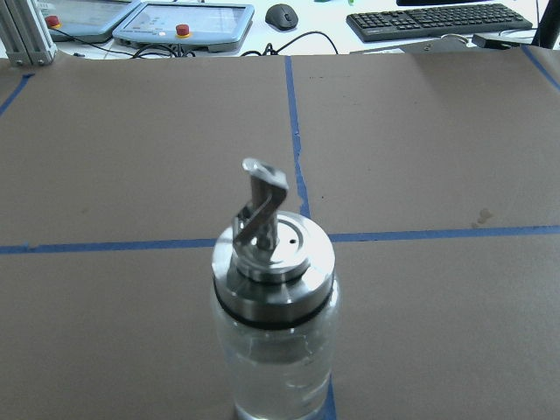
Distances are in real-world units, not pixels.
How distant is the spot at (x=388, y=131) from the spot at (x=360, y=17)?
approximately 24.5 inches
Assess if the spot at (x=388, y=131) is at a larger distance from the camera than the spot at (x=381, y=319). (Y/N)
Y
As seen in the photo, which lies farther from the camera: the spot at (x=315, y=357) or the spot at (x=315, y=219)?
the spot at (x=315, y=219)
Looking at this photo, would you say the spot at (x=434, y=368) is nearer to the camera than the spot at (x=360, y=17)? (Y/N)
Y
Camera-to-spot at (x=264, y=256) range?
approximately 6.2 inches
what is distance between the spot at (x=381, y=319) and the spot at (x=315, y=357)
approximately 6.4 inches
